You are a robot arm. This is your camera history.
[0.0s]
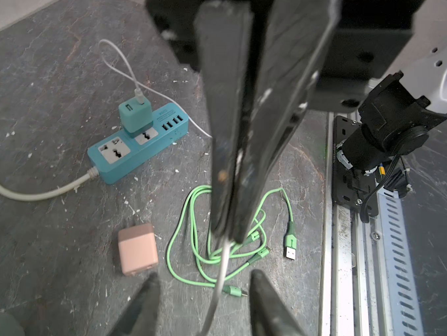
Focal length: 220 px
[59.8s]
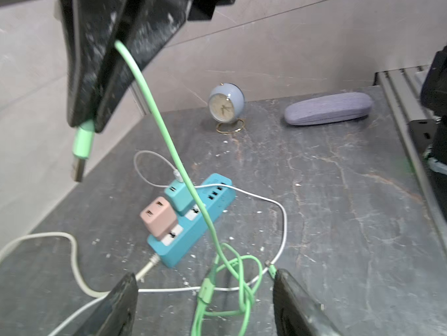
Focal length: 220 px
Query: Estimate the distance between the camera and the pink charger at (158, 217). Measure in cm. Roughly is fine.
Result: 30 cm.
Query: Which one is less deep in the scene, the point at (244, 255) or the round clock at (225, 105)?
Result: The point at (244, 255).
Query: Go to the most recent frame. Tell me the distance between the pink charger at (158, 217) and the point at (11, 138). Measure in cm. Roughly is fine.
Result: 46 cm.
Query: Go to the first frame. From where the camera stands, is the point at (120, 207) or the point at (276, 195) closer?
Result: The point at (120, 207).
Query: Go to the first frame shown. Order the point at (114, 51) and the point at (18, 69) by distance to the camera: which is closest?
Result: The point at (18, 69).
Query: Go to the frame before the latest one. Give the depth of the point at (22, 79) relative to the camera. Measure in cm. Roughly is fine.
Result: 36 cm.
